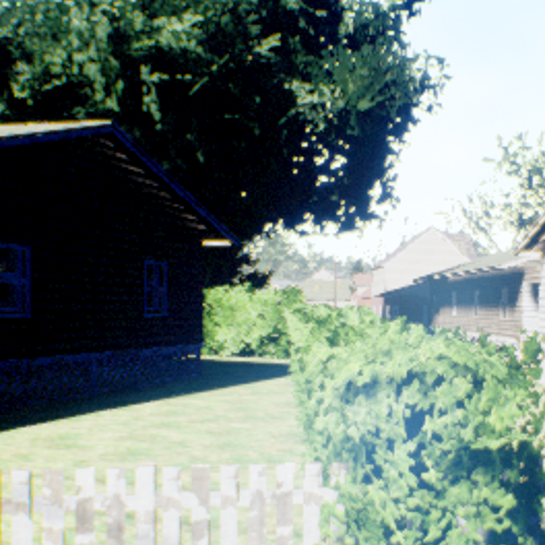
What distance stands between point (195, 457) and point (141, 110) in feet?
96.0

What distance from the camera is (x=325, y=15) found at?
41.7 meters

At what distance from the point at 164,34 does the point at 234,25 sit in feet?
22.4

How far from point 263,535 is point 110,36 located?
3432cm

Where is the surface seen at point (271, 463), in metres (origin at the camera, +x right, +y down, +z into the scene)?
(0.02, 2.97, 10.16)

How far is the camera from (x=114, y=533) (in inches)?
187

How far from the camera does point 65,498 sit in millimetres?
4795

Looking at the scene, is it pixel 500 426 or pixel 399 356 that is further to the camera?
pixel 399 356

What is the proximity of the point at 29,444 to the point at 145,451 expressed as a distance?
202 centimetres

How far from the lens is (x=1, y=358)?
15.5m

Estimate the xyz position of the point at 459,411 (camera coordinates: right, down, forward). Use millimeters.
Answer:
(1169, 879, 3935)

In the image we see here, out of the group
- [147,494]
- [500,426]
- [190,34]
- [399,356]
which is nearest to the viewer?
[500,426]

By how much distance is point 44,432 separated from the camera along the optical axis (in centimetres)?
1299

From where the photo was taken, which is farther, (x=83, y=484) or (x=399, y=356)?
(x=83, y=484)

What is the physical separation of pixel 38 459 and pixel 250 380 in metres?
10.8

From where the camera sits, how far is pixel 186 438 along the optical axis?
12.2 metres

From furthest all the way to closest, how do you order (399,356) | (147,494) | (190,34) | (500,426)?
(190,34) > (147,494) > (399,356) > (500,426)

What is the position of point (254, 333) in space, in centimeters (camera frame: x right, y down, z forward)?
(-57, 283, 3004)

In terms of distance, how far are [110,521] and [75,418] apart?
10263 mm

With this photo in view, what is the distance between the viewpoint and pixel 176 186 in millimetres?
20396

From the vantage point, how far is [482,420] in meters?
3.96

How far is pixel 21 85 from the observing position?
37.8m

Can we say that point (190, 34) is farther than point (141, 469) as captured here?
Yes
